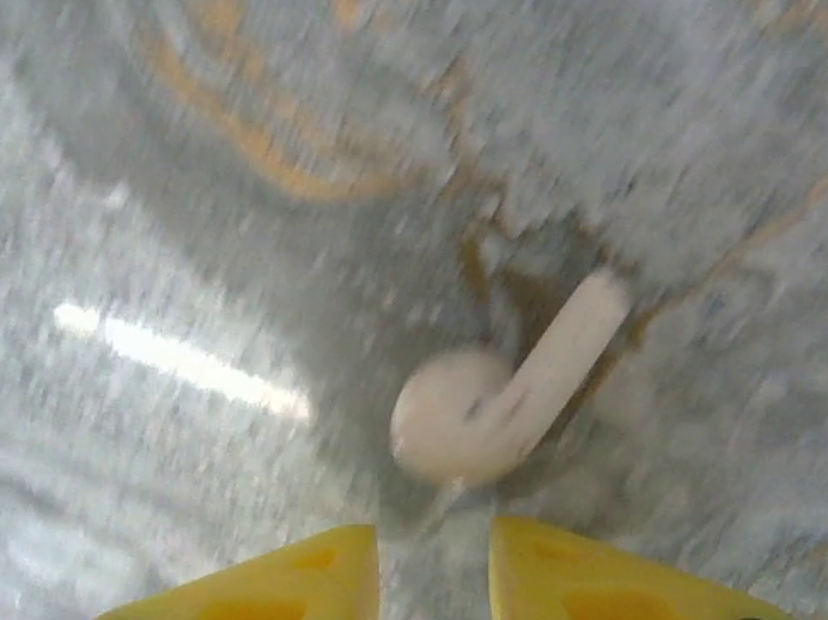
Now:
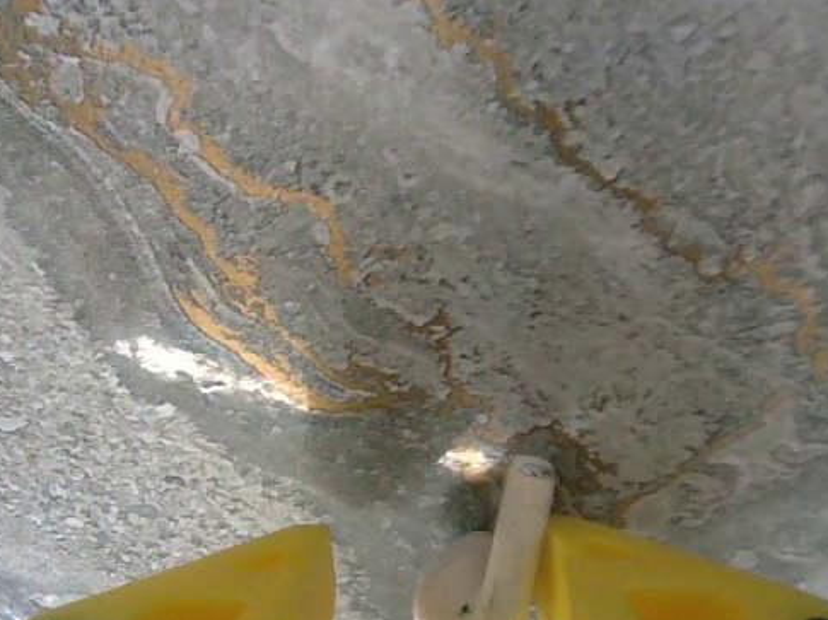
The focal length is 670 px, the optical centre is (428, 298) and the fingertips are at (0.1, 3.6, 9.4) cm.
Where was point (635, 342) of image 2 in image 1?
[675, 108]
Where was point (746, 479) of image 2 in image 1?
[783, 286]
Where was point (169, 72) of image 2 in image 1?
out of view
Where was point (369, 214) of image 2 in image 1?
out of view
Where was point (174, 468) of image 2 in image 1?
[121, 278]
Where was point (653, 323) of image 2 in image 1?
[696, 84]
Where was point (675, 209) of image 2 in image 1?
out of view
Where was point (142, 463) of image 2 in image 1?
[82, 271]
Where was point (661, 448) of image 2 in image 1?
[691, 246]
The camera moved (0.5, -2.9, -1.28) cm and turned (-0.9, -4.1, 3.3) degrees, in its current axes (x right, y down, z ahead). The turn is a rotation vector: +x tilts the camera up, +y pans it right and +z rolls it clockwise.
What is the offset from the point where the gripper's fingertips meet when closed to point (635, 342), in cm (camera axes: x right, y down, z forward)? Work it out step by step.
In image 1: (675, 108)
Lens distortion: small
With the camera's turn undone = (675, 108) rotated by (0.9, 4.1, -3.3) degrees = (720, 75)
Disparity in y = 75 - 342 = -267 px
Pixels from centre = 75 - 298 = -223 px
Depth = (focal length × move down - pixels from centre × move ahead) / disparity = (670 × (-2.9) - (-223) × (-1.28)) / (-267) = (-1943 - 285.44) / (-267) = -2228.44 / (-267) = 8.3 cm
Right of the camera = (x - centre x) × depth / focal length = (635 - 428) × 8.3 / 670 = 2.6 cm
Down from the camera = (y - centre y) × depth / focal length = (342 - 298) × 8.3 / 670 = 0.5 cm
Offset = (right, down, depth) - fingertips = (2.6, 0.5, 8.3) - (0.1, 3.6, 9.4) = (2.5, -3.1, -1.1) cm
Would closing now pinch that exact spot? no
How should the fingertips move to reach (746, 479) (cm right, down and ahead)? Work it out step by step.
In image 1: (783, 286)
Lens distortion: small
With the camera's turn undone = (783, 286) rotated by (0.9, 4.1, -3.3) degrees = (846, 252)
Disparity in y = 252 - 479 = -227 px
Pixels from centre = 252 - 298 = -46 px
Depth = (focal length × move down - pixels from centre × move ahead) / disparity = (670 × (-2.9) - (-46) × (-1.28)) / (-227) = (-1943 - 58.88) / (-227) = -2001.88 / (-227) = 8.8 cm
Right of the camera = (x - centre x) × depth / focal length = (746 - 428) × 8.8 / 670 = 4.2 cm
Down from the camera = (y - centre y) × depth / focal length = (479 - 298) × 8.8 / 670 = 2.4 cm
Offset = (right, down, depth) - fingertips = (4.2, 2.4, 8.8) - (0.1, 3.6, 9.4) = (4.1, -1.2, -0.6) cm
Would closing now pinch that exact spot? maybe
